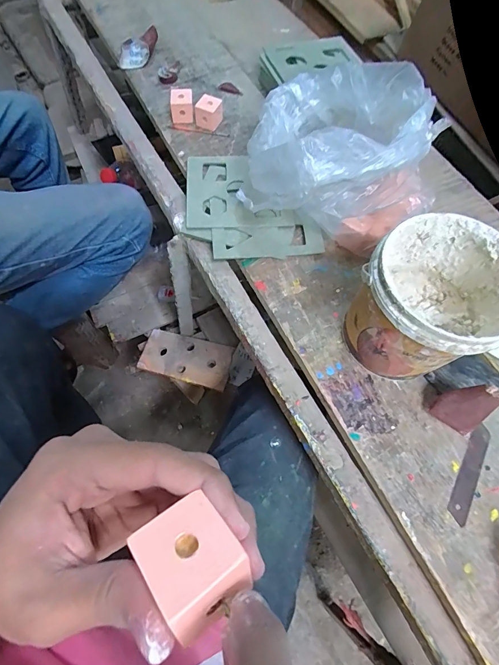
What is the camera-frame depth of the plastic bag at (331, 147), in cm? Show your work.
Opposite edges: (255, 127), (447, 127)
Real span parallel to the image plane ≈ 22.0 cm
Span in pixels = 447 − 255 = 192 px
Focal length ≈ 360 px
Depth = focal length × real span ÷ span in pixels = 360 × 22.0 ÷ 192 = 41.2 cm
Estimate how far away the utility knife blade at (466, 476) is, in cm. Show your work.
Opposite edges: (484, 425), (454, 520)
Real span parallel to the image plane ≈ 9.5 cm
Span in pixels = √((484 − 454)² + (520 − 425)²) = 100 px
Depth = focal length × real span ÷ span in pixels = 360 × 9.5 ÷ 100 = 34.2 cm
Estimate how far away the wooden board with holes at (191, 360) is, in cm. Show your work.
Opposite edges: (144, 346), (229, 368)
Real span parallel to the image plane ≈ 17.4 cm
Span in pixels = √((229 − 144)² + (368 − 346)²) = 88 px
Depth = focal length × real span ÷ span in pixels = 360 × 17.4 ÷ 88 = 71.2 cm
